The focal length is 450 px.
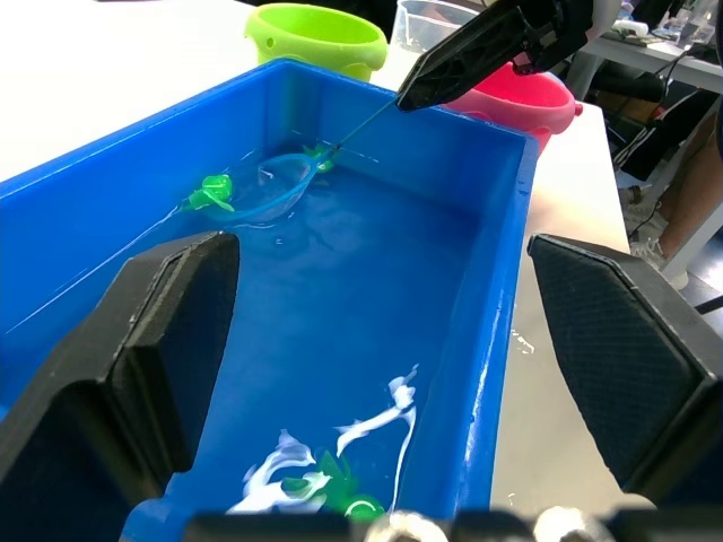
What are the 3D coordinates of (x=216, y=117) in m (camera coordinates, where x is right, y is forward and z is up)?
(-0.091, 0.273, 0.093)

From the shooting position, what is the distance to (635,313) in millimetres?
65

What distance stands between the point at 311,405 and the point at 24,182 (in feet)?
0.49

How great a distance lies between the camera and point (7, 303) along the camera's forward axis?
18.3 centimetres

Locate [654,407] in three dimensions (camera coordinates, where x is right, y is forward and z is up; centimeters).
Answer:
(4.1, 6.2, -1.9)

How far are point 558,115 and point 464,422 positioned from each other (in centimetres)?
27.0

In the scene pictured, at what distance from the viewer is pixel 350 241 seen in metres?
0.29

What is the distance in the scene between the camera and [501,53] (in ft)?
0.81

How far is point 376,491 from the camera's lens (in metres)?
0.17

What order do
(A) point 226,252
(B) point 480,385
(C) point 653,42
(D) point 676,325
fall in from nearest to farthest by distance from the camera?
(D) point 676,325 → (A) point 226,252 → (B) point 480,385 → (C) point 653,42

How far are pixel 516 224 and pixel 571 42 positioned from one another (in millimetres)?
113

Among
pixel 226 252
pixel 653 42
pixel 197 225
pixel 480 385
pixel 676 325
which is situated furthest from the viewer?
pixel 653 42

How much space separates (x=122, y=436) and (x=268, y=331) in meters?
0.17

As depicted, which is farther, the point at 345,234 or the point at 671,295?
the point at 345,234

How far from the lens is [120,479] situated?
0.203 feet

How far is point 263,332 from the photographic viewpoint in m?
0.23

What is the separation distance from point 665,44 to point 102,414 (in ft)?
4.36

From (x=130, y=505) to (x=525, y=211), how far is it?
207 millimetres

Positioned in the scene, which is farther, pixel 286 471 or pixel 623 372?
pixel 286 471

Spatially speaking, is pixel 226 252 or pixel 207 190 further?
pixel 207 190

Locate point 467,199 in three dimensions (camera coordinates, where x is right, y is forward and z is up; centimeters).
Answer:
(7.8, 33.6, 5.2)

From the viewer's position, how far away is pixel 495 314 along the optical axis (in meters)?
0.17

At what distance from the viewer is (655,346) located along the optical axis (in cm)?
6.1
